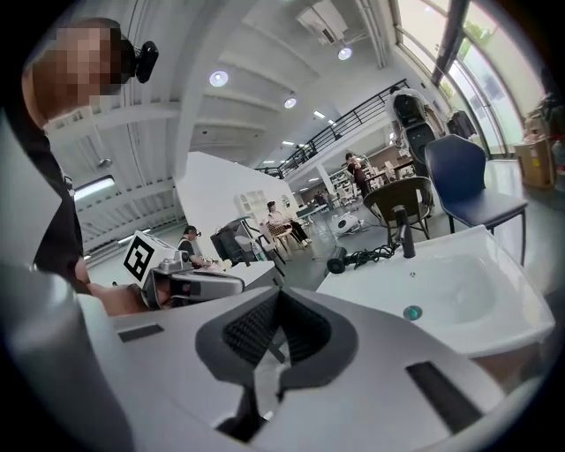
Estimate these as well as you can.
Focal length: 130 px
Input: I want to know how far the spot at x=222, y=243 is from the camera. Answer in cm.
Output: approx. 231.4 cm
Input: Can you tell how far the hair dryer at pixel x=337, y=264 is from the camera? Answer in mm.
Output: approx. 480 mm
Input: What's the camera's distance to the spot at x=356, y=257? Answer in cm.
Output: approx. 45.8 cm
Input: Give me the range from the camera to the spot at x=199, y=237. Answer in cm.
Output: approx. 231.5 cm
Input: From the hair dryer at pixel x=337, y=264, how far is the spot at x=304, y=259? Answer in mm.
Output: approx. 1659 mm
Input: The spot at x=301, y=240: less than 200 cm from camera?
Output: no
